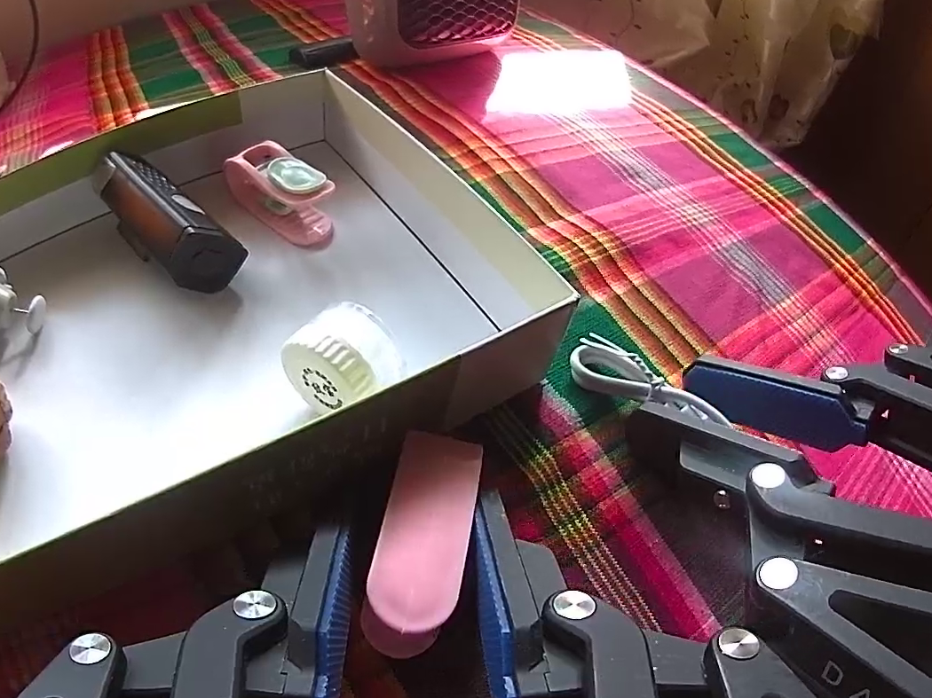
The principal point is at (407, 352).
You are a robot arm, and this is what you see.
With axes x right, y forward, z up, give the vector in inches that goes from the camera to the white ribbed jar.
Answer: (-0.6, 4.8, 0.0)
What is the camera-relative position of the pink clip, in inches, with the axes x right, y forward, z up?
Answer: (-1.6, 6.6, 2.1)
